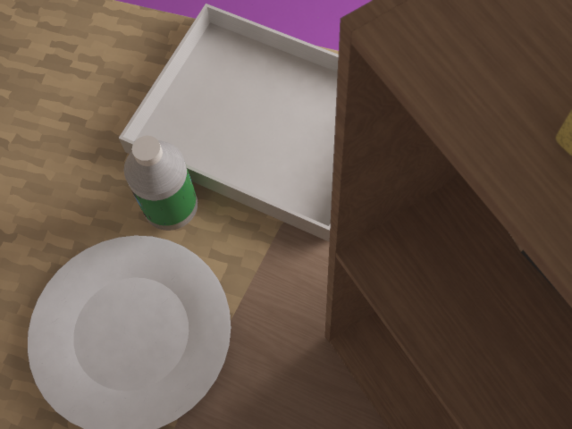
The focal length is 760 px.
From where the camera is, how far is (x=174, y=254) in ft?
2.96

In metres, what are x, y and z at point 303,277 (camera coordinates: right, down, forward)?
(0.020, 0.074, 0.898)

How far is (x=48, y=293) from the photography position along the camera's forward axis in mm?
887

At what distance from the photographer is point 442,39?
0.34 metres

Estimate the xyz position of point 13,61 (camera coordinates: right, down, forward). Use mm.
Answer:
(-369, -208, 1035)

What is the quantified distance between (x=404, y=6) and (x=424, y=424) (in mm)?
578

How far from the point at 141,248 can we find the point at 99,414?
195mm

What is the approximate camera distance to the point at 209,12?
1023 mm

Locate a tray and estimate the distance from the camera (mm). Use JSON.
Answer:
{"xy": [248, 117], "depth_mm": 983}

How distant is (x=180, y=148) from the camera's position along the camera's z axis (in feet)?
3.18

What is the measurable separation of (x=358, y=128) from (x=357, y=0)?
151.6 centimetres

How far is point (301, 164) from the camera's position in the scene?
3.128 feet

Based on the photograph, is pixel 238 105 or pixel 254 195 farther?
pixel 238 105

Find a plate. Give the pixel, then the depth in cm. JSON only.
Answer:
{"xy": [129, 334], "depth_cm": 87.4}

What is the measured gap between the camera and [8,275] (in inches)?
35.90

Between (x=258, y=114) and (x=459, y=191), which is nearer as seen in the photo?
(x=459, y=191)

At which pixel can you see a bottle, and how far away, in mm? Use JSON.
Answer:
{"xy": [161, 183], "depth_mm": 829}

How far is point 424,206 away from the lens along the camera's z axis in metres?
0.61

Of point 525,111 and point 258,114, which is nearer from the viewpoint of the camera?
point 525,111

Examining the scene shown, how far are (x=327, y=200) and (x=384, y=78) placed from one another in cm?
59.7
